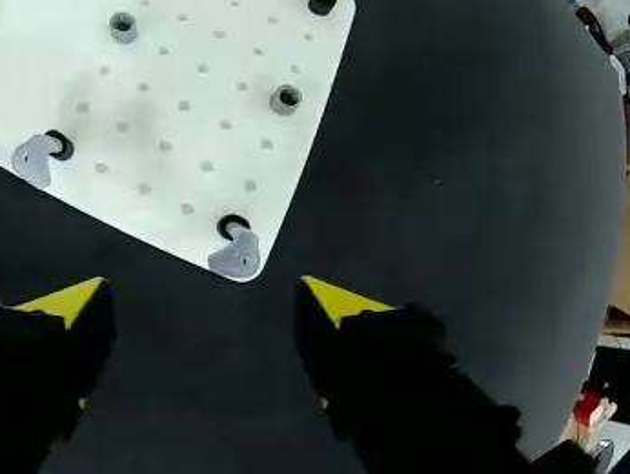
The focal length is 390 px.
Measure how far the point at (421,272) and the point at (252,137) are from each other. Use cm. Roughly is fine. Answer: approx. 11 centimetres
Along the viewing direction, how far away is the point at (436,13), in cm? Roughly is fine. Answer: approx. 21 centimetres
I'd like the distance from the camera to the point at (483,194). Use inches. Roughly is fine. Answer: approx. 9 inches
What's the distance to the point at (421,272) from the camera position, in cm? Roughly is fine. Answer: approx. 20 centimetres
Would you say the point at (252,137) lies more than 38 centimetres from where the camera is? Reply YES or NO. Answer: NO
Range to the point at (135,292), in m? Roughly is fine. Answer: approx. 0.15 metres
